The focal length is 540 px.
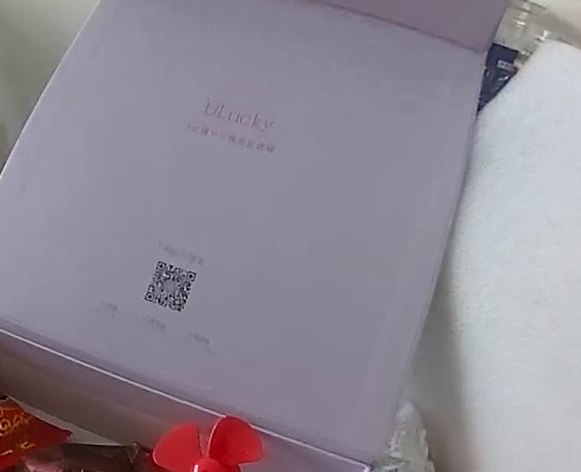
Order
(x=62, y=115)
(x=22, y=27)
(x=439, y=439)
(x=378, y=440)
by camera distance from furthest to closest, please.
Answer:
1. (x=22, y=27)
2. (x=62, y=115)
3. (x=439, y=439)
4. (x=378, y=440)

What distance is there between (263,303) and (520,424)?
0.403ft

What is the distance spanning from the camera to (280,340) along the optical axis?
0.23m

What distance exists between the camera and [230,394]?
0.720 feet

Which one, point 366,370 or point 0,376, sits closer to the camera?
point 366,370

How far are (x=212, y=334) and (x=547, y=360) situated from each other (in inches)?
5.56

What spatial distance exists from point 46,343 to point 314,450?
0.13m

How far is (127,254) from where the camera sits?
238 millimetres

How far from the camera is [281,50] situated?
0.899 feet

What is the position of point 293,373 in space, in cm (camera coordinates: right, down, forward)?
(0.1, 5.8, 22.2)

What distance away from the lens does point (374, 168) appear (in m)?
0.25

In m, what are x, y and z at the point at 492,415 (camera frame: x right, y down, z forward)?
(0.090, 0.075, 0.215)

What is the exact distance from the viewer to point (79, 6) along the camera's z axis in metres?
0.55

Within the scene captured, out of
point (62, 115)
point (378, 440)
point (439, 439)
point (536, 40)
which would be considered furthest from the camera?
point (536, 40)

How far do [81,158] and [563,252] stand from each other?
8.86 inches

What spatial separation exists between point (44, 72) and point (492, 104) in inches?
22.33

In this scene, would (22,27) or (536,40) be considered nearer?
(536,40)

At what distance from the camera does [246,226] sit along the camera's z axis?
0.24 m

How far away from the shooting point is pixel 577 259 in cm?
19.4

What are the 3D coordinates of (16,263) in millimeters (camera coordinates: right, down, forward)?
(-132, 9, 237)

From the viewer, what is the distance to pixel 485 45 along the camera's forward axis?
0.27 meters

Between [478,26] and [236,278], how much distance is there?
18.5 cm

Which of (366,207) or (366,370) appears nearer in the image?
(366,370)
